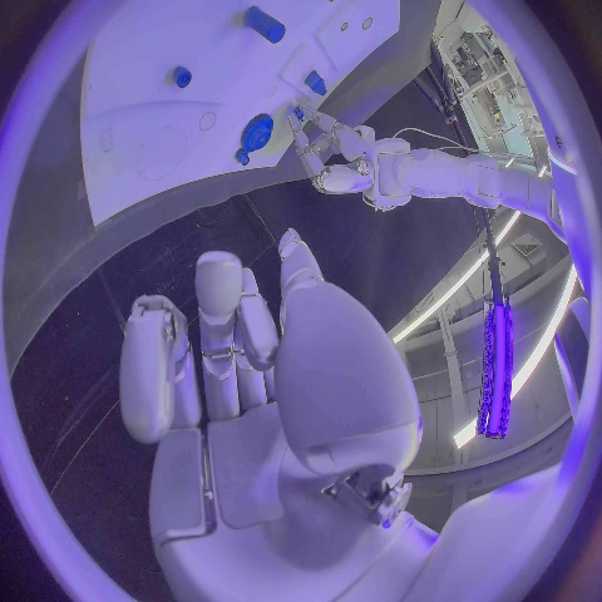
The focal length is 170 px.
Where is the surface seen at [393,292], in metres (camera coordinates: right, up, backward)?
(0.640, 0.040, -0.996)

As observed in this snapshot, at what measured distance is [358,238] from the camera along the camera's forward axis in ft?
2.879

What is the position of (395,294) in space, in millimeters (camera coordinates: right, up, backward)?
(660, 34, -996)

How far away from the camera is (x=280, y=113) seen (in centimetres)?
22.6

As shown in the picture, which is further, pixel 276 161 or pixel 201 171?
pixel 276 161

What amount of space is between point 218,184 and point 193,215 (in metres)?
0.551

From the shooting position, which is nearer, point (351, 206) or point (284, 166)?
point (284, 166)

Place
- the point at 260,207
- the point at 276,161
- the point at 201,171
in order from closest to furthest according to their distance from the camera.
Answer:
the point at 201,171
the point at 276,161
the point at 260,207

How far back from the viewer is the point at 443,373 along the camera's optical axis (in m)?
1.871

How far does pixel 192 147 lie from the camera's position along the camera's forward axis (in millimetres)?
164

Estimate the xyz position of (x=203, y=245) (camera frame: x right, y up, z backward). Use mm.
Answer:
(-436, 213, -731)

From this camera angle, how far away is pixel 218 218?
79.5 cm

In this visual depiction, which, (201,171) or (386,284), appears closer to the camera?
(201,171)

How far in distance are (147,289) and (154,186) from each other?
581 mm

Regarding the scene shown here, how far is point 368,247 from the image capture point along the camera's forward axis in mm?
889

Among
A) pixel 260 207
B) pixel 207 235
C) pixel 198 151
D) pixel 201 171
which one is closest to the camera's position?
pixel 198 151

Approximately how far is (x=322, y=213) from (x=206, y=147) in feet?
2.464

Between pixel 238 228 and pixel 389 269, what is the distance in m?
0.893

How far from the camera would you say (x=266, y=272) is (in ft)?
3.198

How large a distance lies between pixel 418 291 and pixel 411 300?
2.66 inches

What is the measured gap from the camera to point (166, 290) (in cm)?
60.0

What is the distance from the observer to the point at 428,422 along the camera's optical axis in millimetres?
1797

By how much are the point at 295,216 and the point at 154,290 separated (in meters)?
0.760
